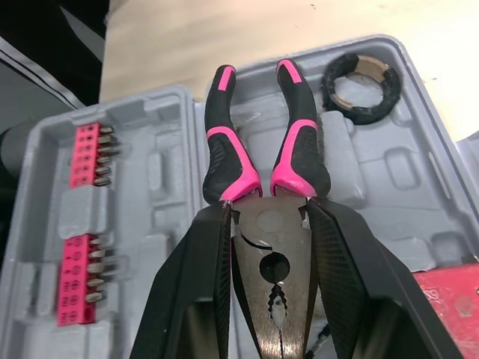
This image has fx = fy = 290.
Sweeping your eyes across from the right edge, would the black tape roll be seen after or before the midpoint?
before
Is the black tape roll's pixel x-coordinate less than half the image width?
no
